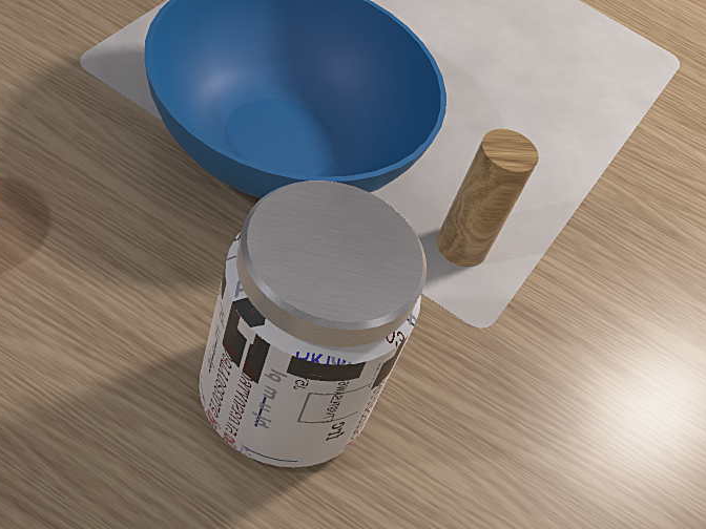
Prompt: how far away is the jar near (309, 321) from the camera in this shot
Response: roughly 35.5cm

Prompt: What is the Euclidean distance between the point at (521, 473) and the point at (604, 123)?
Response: roughly 26.6cm

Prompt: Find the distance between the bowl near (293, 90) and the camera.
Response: roughly 57.8cm

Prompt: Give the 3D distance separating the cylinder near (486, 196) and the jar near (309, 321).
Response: roughly 16.8cm

